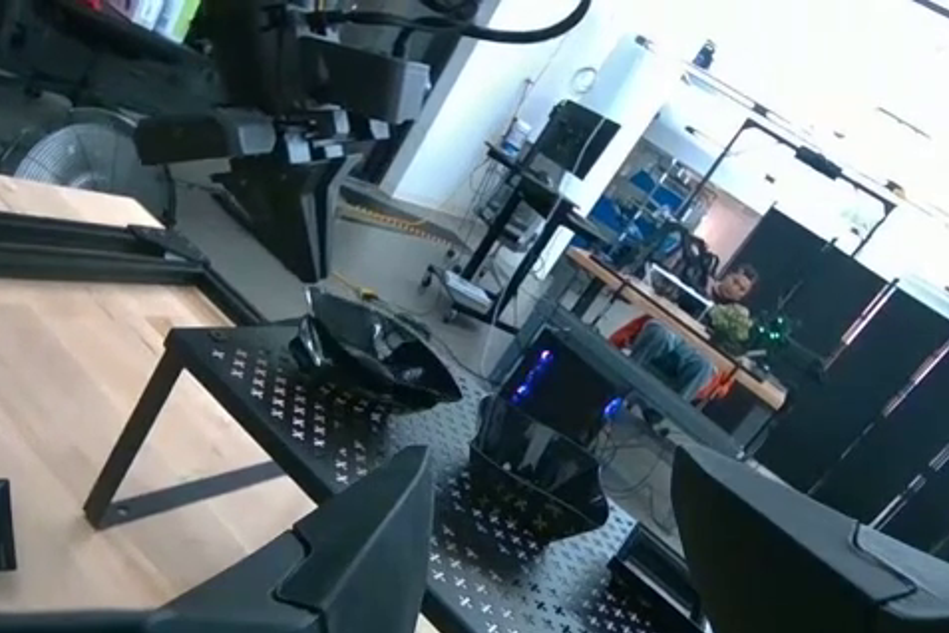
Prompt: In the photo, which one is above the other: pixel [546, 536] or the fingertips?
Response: the fingertips

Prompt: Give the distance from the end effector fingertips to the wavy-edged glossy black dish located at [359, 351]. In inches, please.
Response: 10.8

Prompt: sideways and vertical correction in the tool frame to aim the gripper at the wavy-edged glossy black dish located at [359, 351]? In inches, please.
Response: 3.6 to the left; 2.7 down

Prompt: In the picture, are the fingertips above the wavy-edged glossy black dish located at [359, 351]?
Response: no

